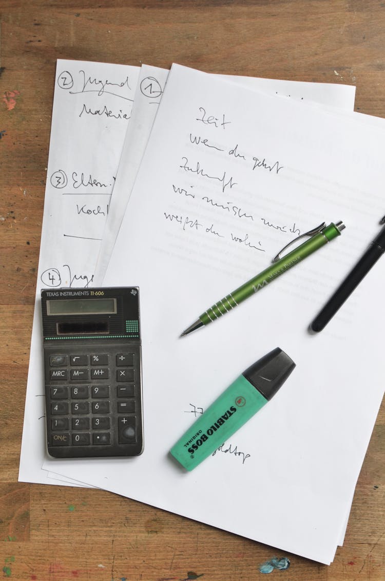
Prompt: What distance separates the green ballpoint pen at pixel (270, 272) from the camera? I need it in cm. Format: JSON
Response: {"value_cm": 53}

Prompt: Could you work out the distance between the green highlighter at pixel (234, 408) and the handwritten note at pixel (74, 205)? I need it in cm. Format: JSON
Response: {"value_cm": 18}

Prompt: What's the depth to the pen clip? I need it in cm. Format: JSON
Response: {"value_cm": 54}

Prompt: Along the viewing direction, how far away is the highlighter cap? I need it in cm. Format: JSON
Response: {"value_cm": 53}

